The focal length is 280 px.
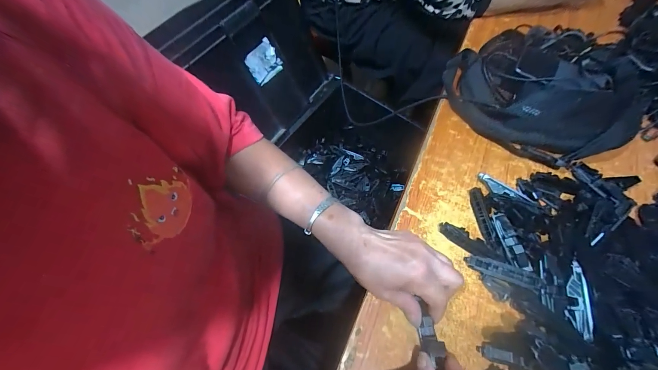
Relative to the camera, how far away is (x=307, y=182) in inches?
13.44

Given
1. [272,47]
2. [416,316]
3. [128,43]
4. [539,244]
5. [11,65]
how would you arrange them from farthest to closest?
[272,47] > [539,244] > [416,316] > [128,43] > [11,65]

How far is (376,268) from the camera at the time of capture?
29.4 centimetres

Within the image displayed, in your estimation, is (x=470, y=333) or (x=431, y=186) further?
(x=431, y=186)

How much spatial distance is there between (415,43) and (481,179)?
0.436 meters

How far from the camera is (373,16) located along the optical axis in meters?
0.699

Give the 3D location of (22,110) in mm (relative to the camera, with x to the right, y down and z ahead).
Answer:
(-164, -40, 151)

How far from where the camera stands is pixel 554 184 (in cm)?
40.5

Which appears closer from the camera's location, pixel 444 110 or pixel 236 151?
pixel 236 151

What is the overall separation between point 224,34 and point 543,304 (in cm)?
70.9

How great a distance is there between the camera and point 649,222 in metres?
0.382

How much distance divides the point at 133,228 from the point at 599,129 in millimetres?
569

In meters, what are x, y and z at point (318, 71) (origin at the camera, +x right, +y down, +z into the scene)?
(-0.032, -0.331, 0.825)

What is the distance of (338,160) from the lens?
2.767 feet

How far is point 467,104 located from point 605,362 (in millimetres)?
360

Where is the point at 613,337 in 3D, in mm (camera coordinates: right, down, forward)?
(287, 154, 285)

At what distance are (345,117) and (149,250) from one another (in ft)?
2.653

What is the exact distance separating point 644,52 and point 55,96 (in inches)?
29.85

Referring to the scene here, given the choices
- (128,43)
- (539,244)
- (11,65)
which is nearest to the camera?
(11,65)

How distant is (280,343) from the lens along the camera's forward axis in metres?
0.429

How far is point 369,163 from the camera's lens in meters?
0.884

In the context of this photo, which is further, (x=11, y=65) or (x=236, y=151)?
(x=236, y=151)

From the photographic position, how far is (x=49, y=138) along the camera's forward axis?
16.1cm
